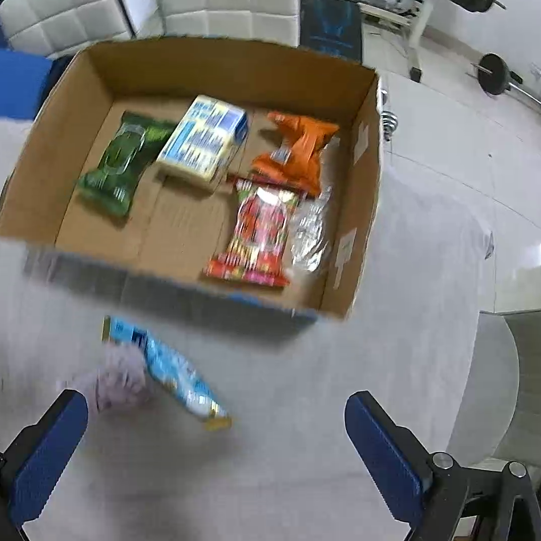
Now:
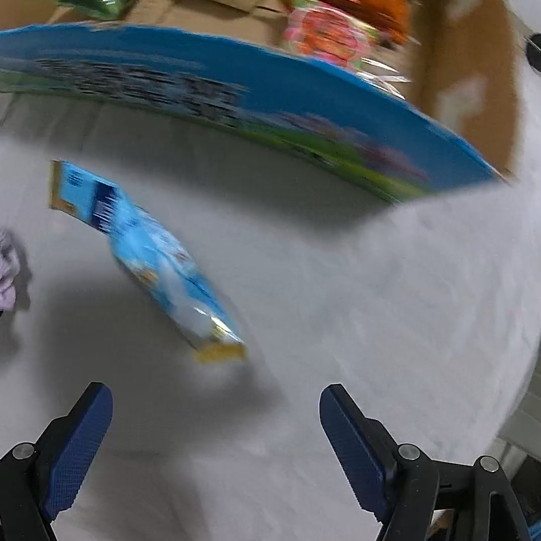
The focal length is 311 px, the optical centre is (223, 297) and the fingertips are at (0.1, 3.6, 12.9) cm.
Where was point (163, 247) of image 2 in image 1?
[179, 366]
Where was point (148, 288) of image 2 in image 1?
[171, 391]
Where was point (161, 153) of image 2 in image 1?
[168, 306]
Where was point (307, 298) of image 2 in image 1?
[267, 385]
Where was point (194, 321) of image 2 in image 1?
[200, 407]
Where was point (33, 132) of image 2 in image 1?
[80, 286]
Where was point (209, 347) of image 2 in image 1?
[210, 421]
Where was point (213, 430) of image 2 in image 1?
[213, 473]
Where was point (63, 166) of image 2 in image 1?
[111, 320]
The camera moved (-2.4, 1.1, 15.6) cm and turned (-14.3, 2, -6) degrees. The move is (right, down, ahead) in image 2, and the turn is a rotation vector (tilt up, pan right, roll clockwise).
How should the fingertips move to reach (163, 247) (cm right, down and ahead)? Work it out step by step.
Match in image 1: (179, 366)
Lens distortion: too large to triangulate
Depth by eye ~ 16.3 cm
Right of the camera = (x - centre x) * depth / focal length = (163 - 223) * 16.3 / 311 = -3.1 cm
Down from the camera = (y - centre y) * depth / focal length = (247 - 297) * 16.3 / 311 = -2.6 cm
From the fingertips = (right, down, depth) - fingertips = (-3.1, -2.6, 16.3) - (0.1, 3.6, 12.9) = (-3.2, -6.2, 3.4) cm
Between the fingers? no
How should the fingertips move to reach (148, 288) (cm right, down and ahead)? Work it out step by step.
Match in image 1: (171, 391)
Lens distortion: too large to triangulate
Depth by eye ~ 16.7 cm
Right of the camera = (x - centre x) * depth / focal length = (148 - 223) * 16.7 / 311 = -4.0 cm
Down from the camera = (y - centre y) * depth / focal length = (288 - 297) * 16.7 / 311 = -0.5 cm
From the fingertips = (right, down, depth) - fingertips = (-4.0, -0.5, 16.7) - (0.1, 3.6, 12.9) = (-4.1, -4.1, 3.8) cm
Between the fingers? no
